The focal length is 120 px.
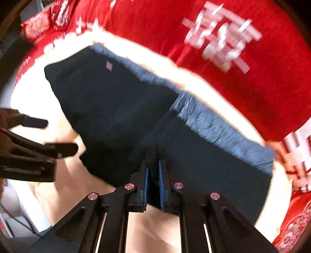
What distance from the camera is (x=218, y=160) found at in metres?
0.161

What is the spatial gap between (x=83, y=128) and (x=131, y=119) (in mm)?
89

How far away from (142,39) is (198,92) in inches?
8.54

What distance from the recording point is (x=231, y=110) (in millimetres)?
239

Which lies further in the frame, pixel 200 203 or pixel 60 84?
pixel 60 84

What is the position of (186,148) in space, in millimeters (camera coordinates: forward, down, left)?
(164, 24, -49)

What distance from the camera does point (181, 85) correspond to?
25.7cm

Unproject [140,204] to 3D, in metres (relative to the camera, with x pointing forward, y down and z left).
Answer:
(0.064, 0.046, 0.007)

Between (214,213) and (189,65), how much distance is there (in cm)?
28.4

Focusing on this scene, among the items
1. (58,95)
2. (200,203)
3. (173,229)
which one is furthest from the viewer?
(58,95)

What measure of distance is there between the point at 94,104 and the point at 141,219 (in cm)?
20.8

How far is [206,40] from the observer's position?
6.88 inches

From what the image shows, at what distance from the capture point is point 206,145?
167 mm

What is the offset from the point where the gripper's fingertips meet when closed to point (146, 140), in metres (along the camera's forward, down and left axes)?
(0.034, -0.024, 0.009)

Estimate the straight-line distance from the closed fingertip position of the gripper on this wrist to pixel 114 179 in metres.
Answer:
0.065

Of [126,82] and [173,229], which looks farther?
[126,82]

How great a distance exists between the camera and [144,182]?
83 mm

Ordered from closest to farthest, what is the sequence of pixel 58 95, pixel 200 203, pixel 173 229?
pixel 200 203 < pixel 173 229 < pixel 58 95

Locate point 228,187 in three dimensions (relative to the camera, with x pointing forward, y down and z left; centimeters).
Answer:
(14.3, 8.7, -11.8)

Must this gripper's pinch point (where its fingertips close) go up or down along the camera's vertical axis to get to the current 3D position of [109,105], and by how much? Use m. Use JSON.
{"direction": "up", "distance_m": 0.083}

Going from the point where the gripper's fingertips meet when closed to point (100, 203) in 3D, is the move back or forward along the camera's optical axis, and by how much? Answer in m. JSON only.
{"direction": "back", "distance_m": 0.068}

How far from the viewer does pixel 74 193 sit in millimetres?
143

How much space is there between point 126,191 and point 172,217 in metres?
0.122

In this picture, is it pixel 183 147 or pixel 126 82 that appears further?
pixel 126 82

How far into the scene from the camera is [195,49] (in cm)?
20.7

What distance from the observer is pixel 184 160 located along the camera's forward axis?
15.7 cm

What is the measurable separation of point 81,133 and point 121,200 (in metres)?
0.160
